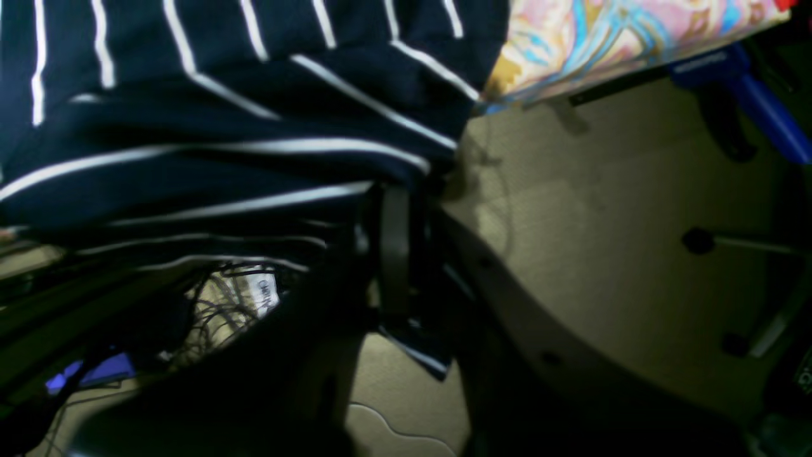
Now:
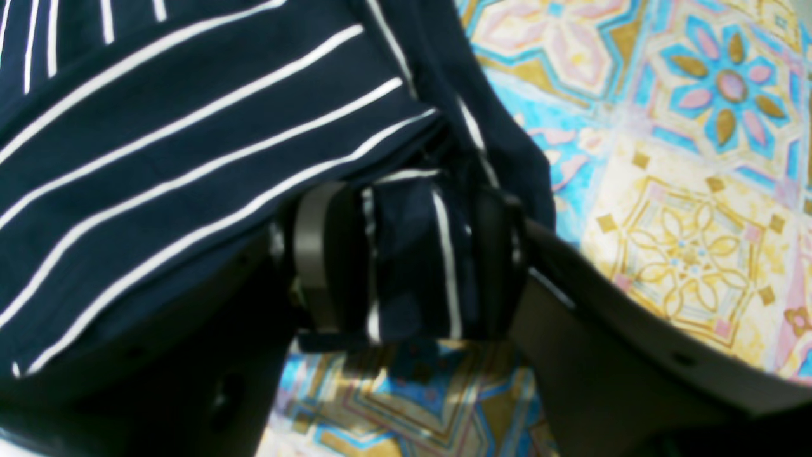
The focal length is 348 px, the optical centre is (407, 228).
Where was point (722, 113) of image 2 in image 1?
out of view
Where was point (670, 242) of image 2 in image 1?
out of view
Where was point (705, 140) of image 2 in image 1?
out of view
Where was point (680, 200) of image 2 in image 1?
out of view
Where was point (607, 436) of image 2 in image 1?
on the gripper
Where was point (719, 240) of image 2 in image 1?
out of view
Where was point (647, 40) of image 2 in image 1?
out of view
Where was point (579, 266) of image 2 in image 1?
on the gripper
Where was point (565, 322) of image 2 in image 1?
on the gripper
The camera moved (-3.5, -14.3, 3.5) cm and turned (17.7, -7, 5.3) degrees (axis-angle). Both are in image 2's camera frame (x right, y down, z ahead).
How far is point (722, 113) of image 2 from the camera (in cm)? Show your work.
Match in image 1: out of view, so can't triangulate
Estimated depth: about 16.2 cm
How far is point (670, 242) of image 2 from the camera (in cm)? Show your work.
Match in image 1: out of view, so can't triangulate
Estimated depth: about 15.1 cm
